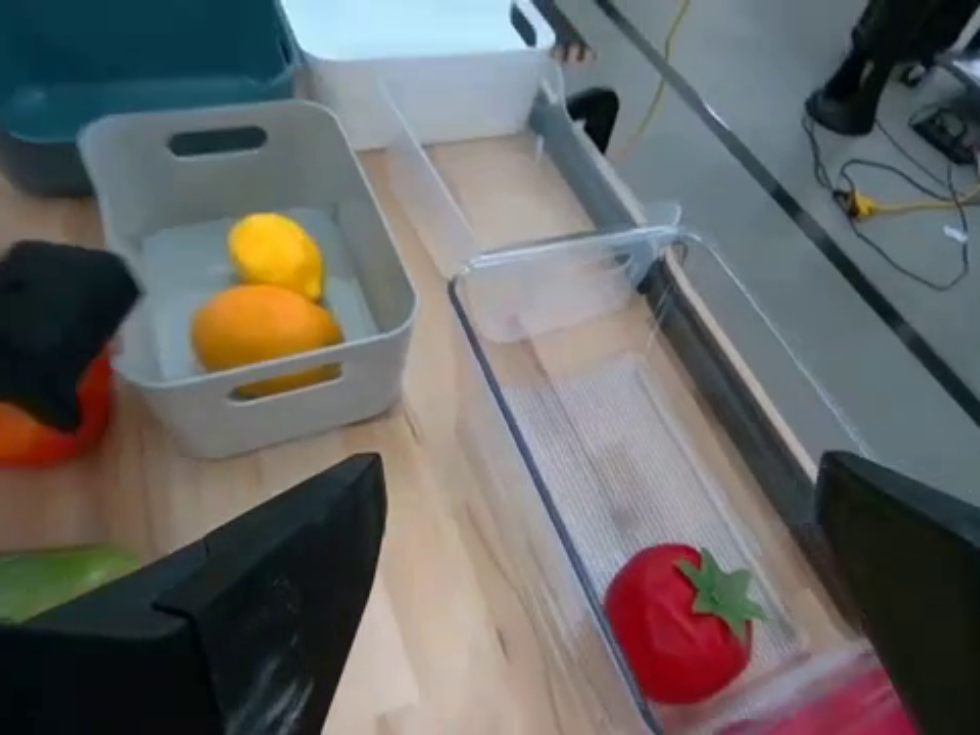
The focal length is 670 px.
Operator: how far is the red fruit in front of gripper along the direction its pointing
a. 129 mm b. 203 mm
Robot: a
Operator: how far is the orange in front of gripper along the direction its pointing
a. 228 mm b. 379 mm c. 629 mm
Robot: a
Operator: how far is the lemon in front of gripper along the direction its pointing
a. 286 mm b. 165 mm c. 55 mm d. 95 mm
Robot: a
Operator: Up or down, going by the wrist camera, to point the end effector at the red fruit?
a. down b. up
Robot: a
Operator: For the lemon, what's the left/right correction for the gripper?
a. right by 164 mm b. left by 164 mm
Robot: b
